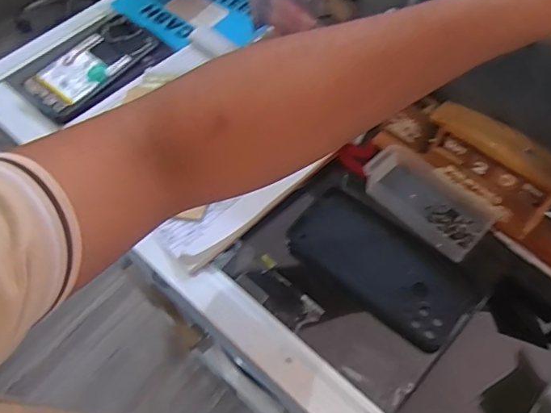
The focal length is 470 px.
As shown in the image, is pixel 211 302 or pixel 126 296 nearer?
pixel 211 302

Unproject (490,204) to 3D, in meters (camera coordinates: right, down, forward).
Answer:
(0.199, -0.002, 0.425)

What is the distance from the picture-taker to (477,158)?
41.9 cm

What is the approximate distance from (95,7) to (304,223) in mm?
430

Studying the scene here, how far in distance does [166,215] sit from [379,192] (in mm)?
242

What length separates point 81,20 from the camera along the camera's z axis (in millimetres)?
622

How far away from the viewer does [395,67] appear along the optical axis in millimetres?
259

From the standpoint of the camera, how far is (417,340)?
0.411m

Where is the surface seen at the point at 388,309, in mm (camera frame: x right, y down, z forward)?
(101, 91, 423)

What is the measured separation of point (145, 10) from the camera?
627 millimetres

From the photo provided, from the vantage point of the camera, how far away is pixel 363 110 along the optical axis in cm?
27.6

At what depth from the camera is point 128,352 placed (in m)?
1.432

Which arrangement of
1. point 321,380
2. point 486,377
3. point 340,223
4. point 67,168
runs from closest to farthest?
point 67,168
point 321,380
point 340,223
point 486,377

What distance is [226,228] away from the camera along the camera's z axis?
449mm

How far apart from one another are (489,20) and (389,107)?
0.243 feet

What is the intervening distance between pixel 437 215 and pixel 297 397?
21.0 centimetres

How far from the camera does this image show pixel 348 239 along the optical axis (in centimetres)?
44.5

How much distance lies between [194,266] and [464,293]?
0.785ft

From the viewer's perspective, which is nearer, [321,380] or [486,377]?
[321,380]

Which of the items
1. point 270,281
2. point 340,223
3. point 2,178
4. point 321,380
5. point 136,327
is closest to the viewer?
point 2,178

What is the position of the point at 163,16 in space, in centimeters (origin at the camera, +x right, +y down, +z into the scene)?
(-14.8, -25.2, 61.5)

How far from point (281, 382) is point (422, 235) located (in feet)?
0.602
